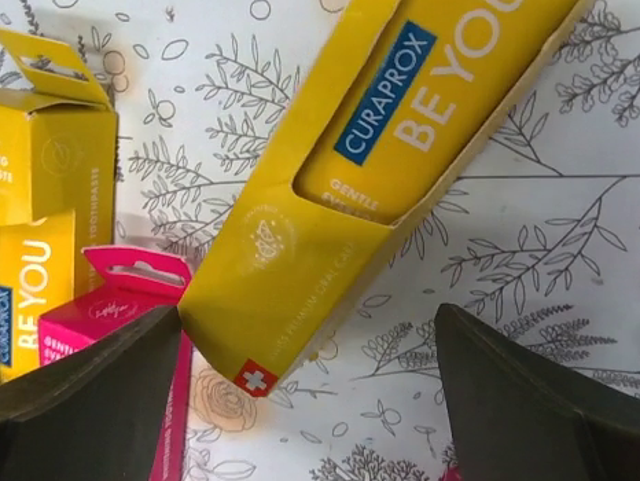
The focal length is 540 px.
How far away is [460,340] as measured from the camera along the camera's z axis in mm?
126

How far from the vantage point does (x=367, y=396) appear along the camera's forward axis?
6.84 inches

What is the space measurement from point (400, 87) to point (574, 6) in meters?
0.034

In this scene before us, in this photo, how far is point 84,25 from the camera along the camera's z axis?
0.176 metres

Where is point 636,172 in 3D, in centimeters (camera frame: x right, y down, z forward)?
(7.6, -1.6, 12.9)

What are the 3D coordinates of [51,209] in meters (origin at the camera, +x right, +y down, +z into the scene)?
(-0.084, -0.010, 0.167)

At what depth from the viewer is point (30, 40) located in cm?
16.3

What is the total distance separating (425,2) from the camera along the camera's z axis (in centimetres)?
10.3

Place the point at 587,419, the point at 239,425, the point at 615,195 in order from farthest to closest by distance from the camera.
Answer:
the point at 239,425
the point at 615,195
the point at 587,419

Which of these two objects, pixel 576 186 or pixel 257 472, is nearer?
pixel 576 186

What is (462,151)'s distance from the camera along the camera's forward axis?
11.7 centimetres

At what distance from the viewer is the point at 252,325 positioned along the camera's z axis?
0.140 meters

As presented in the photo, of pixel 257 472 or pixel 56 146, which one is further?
pixel 257 472

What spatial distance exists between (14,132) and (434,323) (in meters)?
0.136

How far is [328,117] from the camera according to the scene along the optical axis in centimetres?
11.4

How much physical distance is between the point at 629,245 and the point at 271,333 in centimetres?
9.2

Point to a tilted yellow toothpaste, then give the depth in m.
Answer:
[420, 118], 0.112 m

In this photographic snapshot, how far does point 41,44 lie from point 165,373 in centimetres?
10.7
